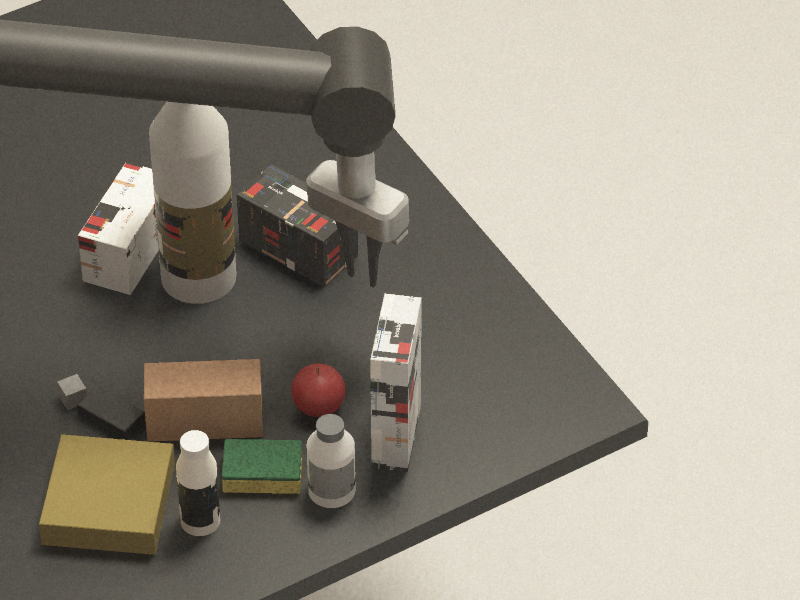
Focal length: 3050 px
| depth to the cube at (71, 391) | 11.2 feet. |
| distant one of point (114, 219), point (623, 261) | Point (623, 261). |
| the sponge at (262, 466) distance from viewpoint | 10.9 feet. |
